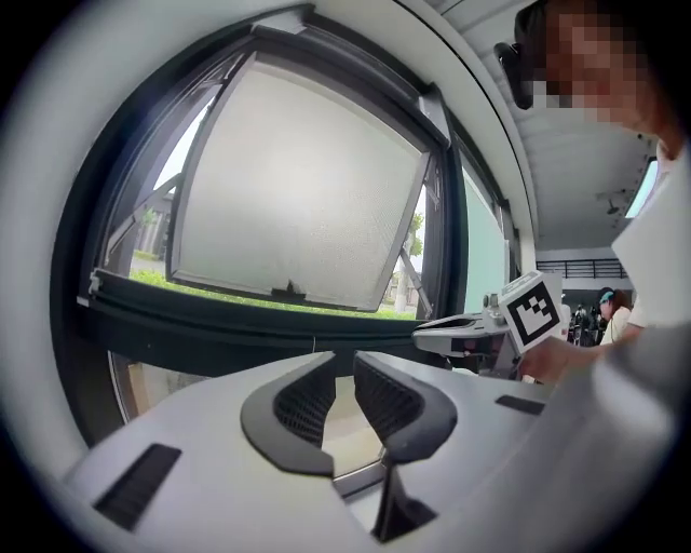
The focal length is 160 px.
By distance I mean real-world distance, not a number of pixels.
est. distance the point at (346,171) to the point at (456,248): 46.5 centimetres
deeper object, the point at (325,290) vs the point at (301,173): the point at (325,290)
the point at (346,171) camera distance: 51.6 centimetres
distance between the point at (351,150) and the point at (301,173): 20.1 centimetres
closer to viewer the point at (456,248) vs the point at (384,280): the point at (456,248)
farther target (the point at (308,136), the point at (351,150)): the point at (351,150)
